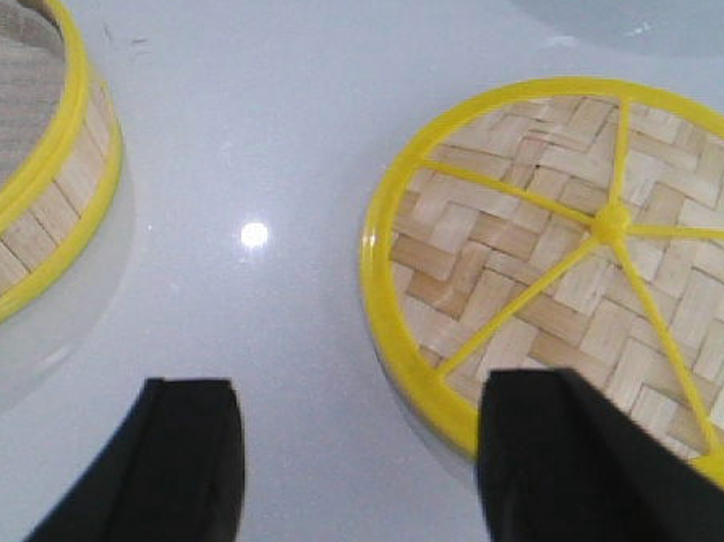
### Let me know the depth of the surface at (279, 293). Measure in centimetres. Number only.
39.4

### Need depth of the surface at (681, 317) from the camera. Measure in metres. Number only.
0.343

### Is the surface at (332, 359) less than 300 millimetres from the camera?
no

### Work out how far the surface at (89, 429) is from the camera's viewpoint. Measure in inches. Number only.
14.3

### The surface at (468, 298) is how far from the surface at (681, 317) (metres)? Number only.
0.088

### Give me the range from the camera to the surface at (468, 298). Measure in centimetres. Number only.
35.5

